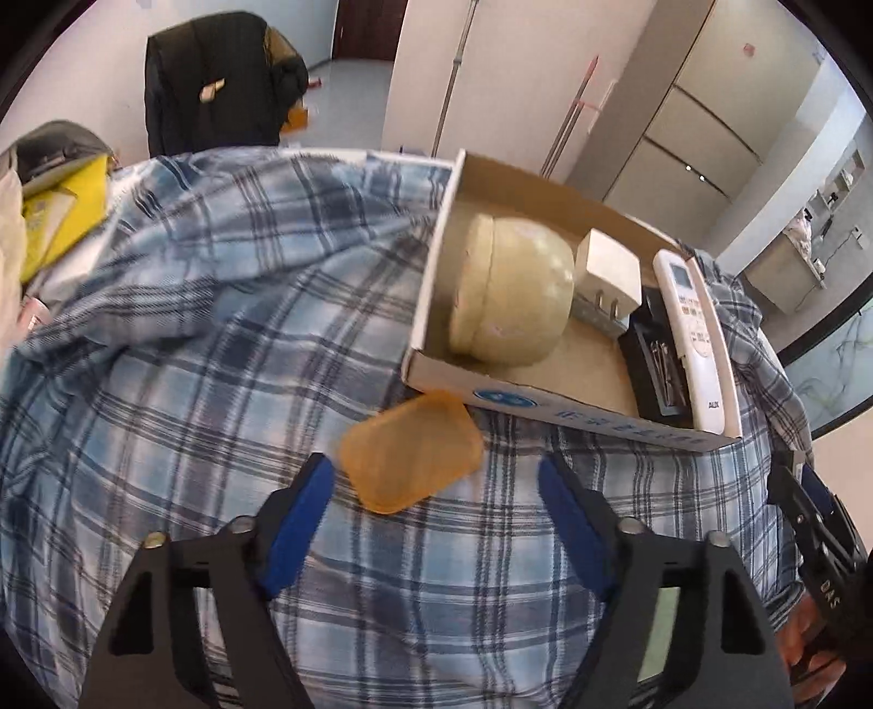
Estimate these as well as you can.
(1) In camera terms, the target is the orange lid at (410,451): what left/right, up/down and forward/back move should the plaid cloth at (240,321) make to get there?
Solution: 9.5 cm to the right, 6.0 cm down, 2.0 cm back
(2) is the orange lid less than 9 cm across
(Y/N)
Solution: Y
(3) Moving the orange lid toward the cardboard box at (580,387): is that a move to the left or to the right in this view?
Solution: right
